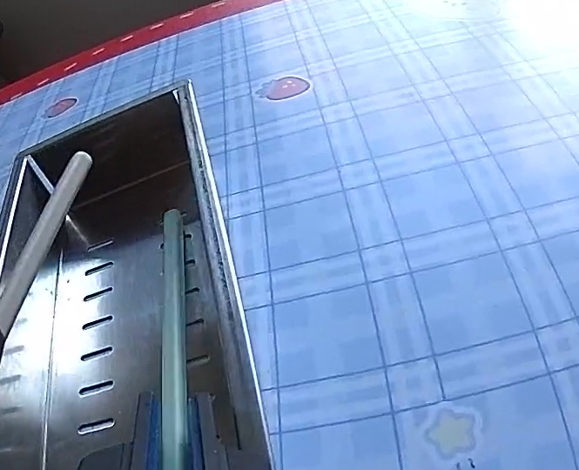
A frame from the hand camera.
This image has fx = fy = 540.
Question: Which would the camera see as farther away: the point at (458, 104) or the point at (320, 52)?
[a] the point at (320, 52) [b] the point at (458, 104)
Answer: [a] the point at (320, 52)

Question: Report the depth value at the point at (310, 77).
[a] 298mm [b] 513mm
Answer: [a] 298mm

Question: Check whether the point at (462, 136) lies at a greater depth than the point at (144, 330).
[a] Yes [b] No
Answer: [a] Yes

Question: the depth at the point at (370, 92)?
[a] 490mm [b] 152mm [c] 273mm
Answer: [c] 273mm

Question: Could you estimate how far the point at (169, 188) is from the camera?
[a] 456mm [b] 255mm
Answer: [b] 255mm

